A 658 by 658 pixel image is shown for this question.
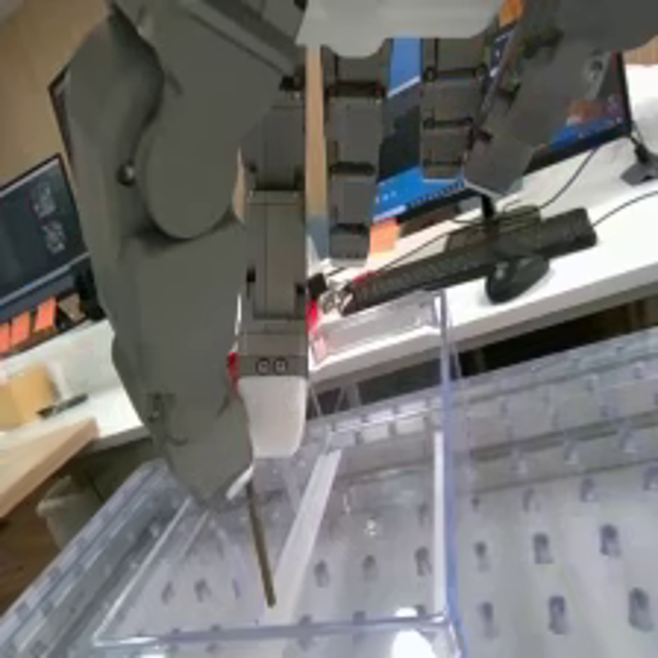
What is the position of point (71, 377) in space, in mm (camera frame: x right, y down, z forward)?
(-775, 112, 1184)

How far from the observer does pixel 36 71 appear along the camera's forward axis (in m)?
2.747

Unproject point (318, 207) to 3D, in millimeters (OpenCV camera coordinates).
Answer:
(-97, -601, 2669)

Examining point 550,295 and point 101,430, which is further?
point 101,430

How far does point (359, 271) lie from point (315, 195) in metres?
1.636

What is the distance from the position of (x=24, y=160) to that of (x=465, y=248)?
332.4 centimetres

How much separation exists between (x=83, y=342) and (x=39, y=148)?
7.899ft

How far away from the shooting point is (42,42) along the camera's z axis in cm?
269.7

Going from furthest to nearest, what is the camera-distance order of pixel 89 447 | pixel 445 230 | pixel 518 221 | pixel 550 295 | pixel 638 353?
pixel 445 230 → pixel 518 221 → pixel 89 447 → pixel 550 295 → pixel 638 353

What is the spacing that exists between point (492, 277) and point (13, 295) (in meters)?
1.570

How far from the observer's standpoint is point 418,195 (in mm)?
916

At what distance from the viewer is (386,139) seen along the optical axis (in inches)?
36.50

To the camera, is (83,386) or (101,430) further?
(83,386)

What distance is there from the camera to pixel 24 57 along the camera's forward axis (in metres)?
2.743

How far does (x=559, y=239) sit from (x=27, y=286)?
1583 millimetres

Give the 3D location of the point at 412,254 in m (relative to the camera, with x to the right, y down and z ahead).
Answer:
(0.202, -0.141, 1.026)

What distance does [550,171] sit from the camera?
1.049 meters

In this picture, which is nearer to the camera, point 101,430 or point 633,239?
point 633,239

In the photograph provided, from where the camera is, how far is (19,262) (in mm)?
1357

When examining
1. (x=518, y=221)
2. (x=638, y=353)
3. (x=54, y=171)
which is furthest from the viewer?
(x=54, y=171)

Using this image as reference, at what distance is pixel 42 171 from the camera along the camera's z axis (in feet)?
4.190

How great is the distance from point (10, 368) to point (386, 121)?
130.0cm

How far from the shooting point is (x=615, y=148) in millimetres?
944
